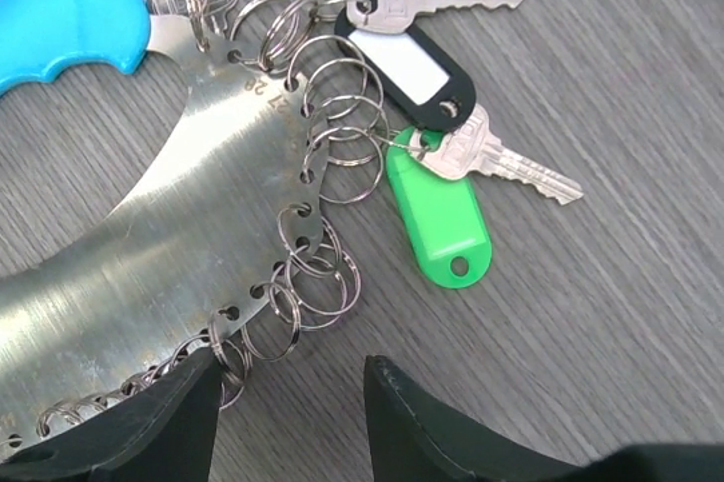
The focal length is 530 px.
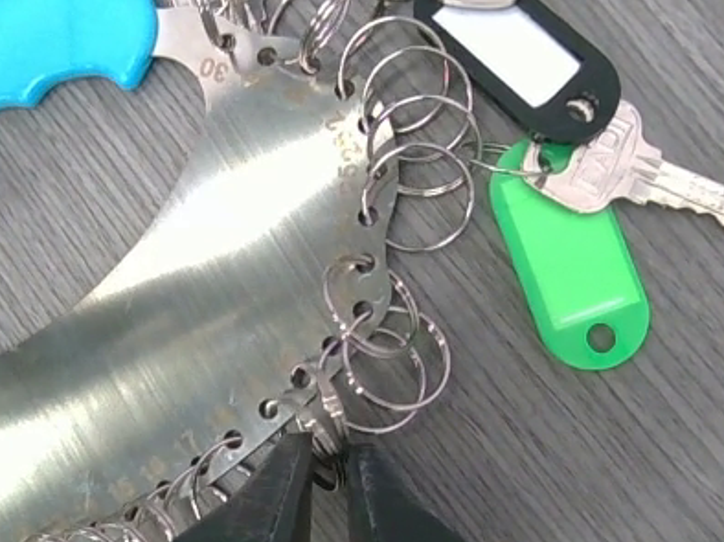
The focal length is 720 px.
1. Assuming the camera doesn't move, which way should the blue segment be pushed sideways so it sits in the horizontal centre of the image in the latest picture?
right
